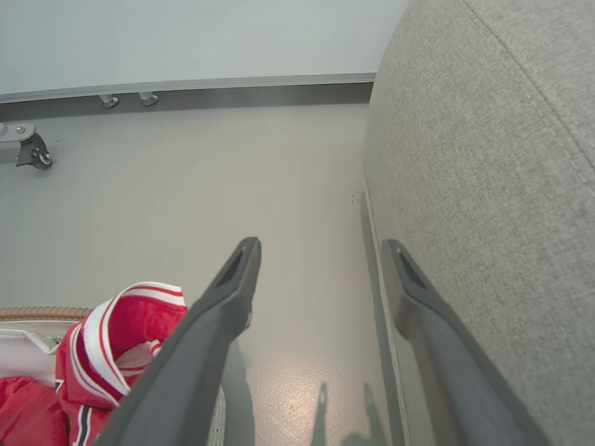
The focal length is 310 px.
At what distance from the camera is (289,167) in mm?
599

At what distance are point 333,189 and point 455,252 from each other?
407 mm

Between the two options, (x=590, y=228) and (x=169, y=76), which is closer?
(x=590, y=228)

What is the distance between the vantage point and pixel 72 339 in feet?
0.795

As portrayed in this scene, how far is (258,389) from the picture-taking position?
373 millimetres

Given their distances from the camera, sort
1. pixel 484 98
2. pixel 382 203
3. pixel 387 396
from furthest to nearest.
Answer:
pixel 387 396, pixel 382 203, pixel 484 98

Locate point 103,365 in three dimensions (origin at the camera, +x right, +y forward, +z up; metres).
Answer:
(-0.138, 0.212, -0.101)

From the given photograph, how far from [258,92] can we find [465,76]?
2.095ft

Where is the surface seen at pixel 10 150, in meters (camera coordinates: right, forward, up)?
(-0.642, 0.697, 0.162)

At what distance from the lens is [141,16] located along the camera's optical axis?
55.4cm

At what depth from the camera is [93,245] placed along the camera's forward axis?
20.75 inches

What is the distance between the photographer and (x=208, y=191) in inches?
22.74

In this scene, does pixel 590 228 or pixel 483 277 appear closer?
pixel 590 228

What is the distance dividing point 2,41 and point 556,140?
87.0 centimetres

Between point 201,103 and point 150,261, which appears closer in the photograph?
point 150,261

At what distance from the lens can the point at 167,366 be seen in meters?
0.065

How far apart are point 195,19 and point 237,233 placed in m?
0.380

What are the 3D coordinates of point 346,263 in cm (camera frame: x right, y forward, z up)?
(7.6, 46.7, -6.2)

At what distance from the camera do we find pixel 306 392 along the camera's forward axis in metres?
0.366

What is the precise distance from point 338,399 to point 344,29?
23.40 inches

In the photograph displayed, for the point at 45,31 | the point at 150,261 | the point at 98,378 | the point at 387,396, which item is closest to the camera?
the point at 98,378

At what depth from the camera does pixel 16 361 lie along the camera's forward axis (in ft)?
1.016

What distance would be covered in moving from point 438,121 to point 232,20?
0.504 meters
